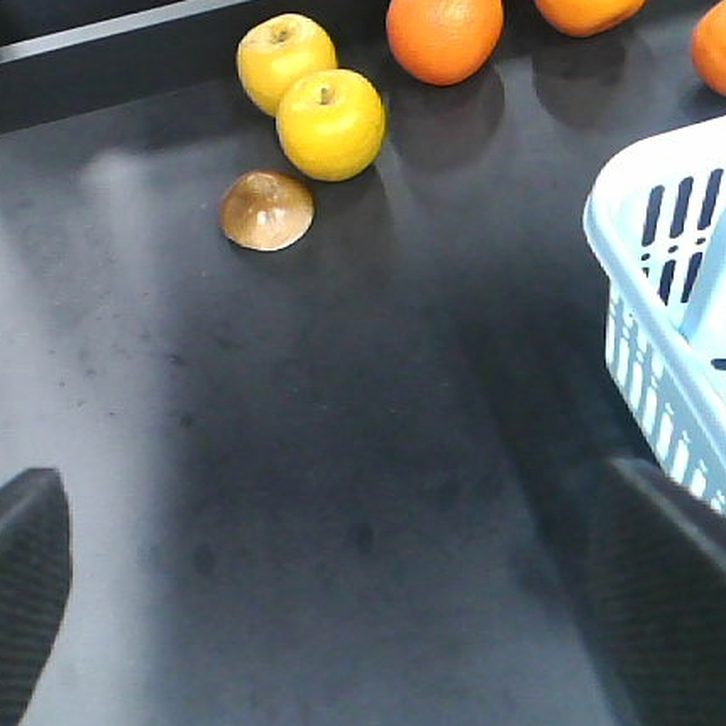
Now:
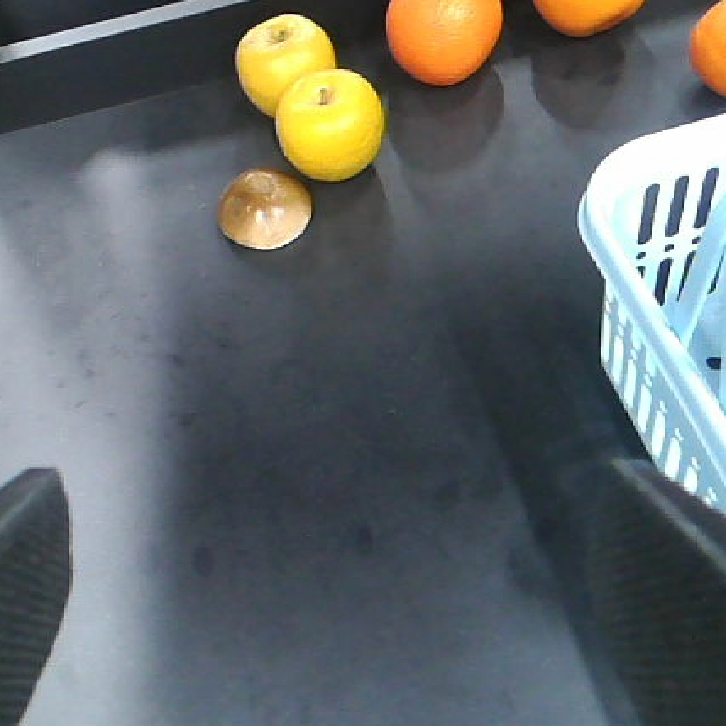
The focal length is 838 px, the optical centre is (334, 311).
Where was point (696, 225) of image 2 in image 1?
[700, 227]
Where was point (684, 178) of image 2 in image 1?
[689, 179]
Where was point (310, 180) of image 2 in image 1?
[311, 179]
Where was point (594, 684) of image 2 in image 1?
[597, 684]
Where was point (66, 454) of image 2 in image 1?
[67, 454]
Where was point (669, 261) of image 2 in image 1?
[673, 262]
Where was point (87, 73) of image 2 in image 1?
[88, 73]
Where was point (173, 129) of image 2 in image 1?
[174, 129]
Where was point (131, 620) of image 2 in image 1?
[132, 620]
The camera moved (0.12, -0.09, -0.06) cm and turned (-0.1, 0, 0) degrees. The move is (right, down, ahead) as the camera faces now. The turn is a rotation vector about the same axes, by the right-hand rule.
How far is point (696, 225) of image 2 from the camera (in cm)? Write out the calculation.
In image 1: (700, 227)
Lens distortion: small
Without the rotation = (700, 227) rotated by (0.1, 0, 0) degrees = (700, 226)
Shift in x = 700 - 696 = 4 px, too small to triangulate
Estimated depth ≈ 46.7 cm
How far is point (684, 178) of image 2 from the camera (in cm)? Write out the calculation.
In image 1: (689, 179)
Lens distortion: small
Without the rotation = (689, 179) rotated by (0.1, 0, 0) degrees = (689, 178)
Shift in x = 689 - 684 = 5 px, too small to triangulate
Estimated depth ≈ 44.2 cm
